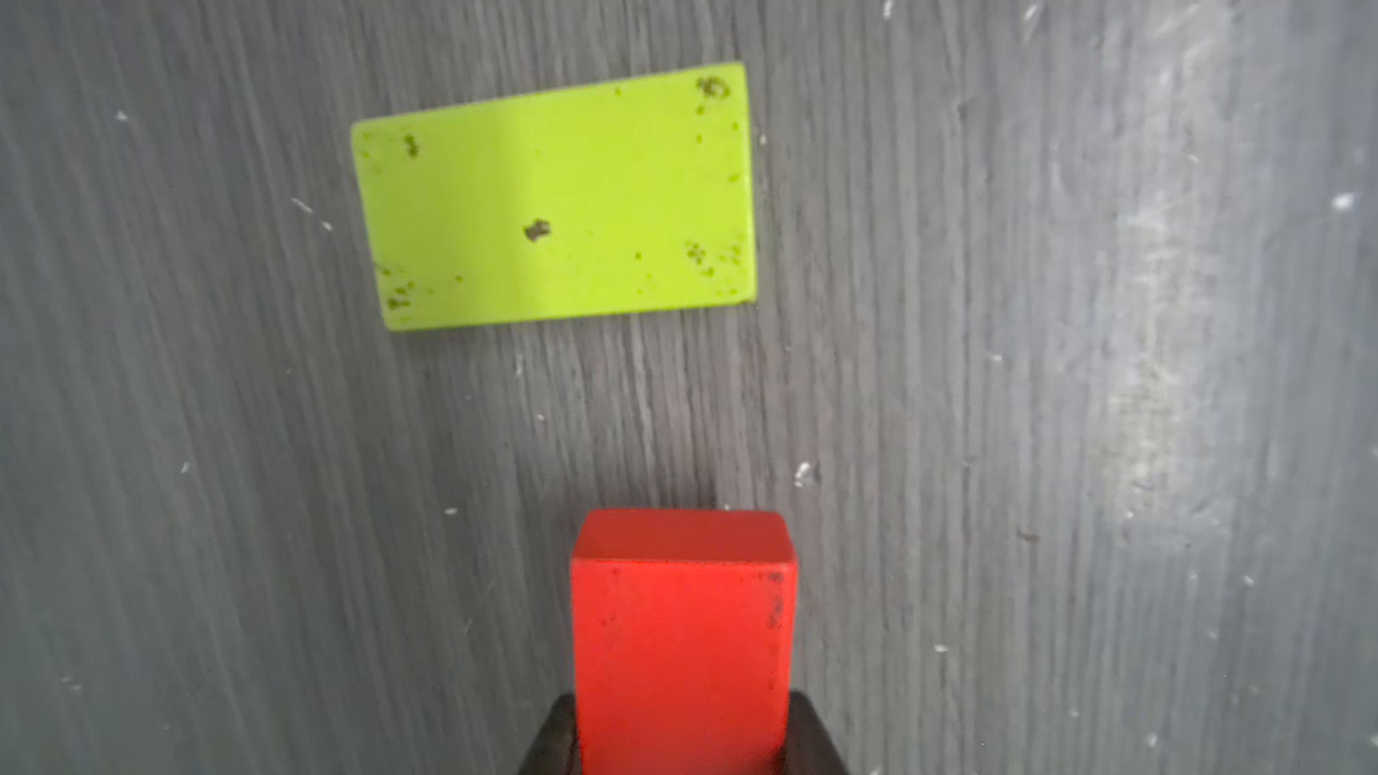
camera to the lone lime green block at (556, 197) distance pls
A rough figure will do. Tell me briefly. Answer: Roughly 8 cm.
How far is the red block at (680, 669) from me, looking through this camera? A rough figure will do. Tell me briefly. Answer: Roughly 8 cm.
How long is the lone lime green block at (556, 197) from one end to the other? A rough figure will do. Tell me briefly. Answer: It's 6 cm long.
